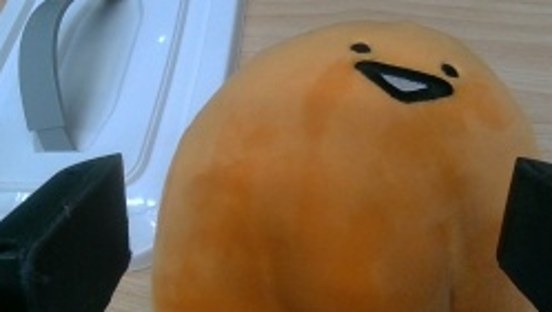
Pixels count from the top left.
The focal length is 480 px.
what is distance between the spot at pixel (72, 160) and the spot at pixel (193, 40)
Answer in inches. No need to be exact. Spell it out. four inches
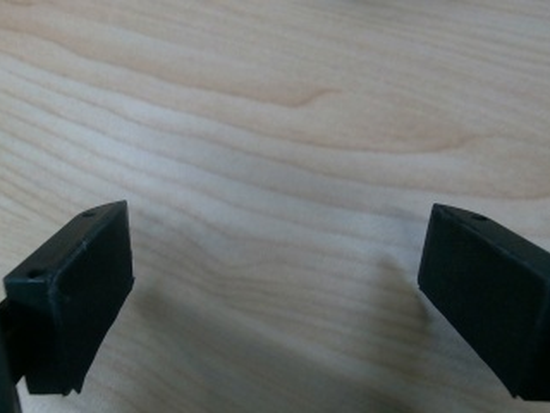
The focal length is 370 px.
what is distance between the spot at pixel (183, 207) and the spot at pixel (212, 50)
Answer in inches. No need to be exact. Spell it out. three inches
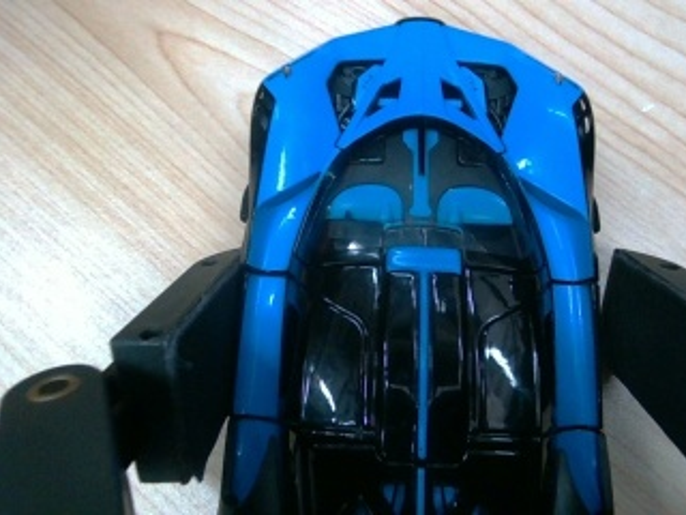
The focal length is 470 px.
what is distance between the spot at pixel (517, 50) and the spot at pixel (288, 292)
Answer in inches. No need to be exact. Spell it out. three inches
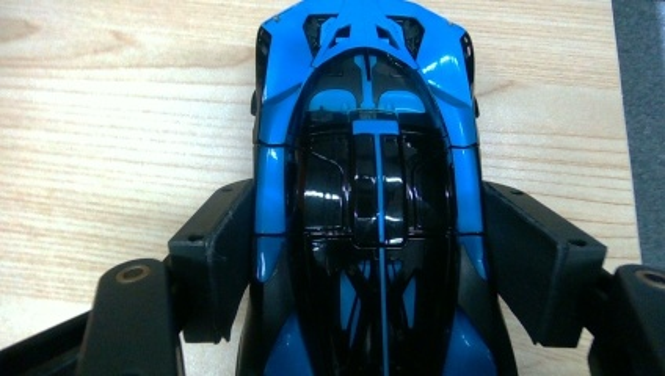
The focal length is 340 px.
what is distance between the spot at pixel (50, 196) and the spot at pixel (352, 66)
Answer in inches. No need to be exact. Spell it out. four inches
